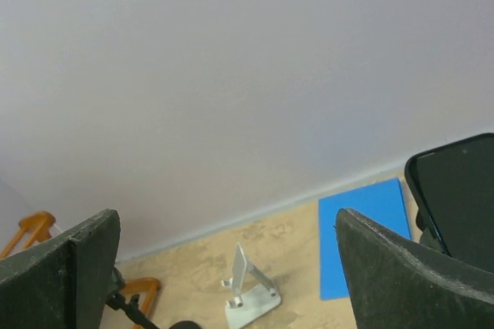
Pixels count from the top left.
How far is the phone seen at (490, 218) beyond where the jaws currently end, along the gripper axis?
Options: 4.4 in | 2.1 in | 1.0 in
2.1 in
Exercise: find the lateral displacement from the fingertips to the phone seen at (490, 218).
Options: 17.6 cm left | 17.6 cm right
17.6 cm right
